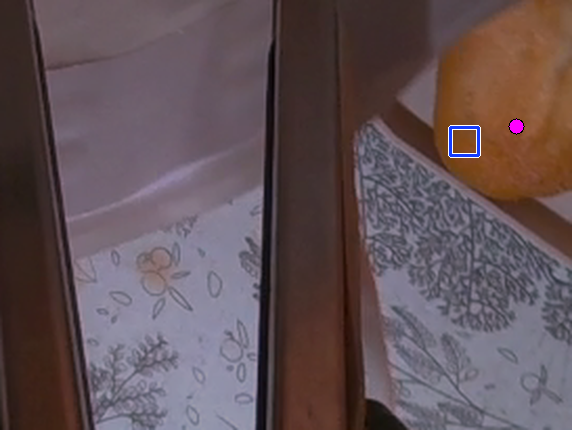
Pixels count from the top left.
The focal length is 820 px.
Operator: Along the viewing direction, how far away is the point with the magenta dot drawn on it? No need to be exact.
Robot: Its depth is about 0.23 m.
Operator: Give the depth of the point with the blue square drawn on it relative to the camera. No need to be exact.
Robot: It's roughly 0.23 m from the lens.
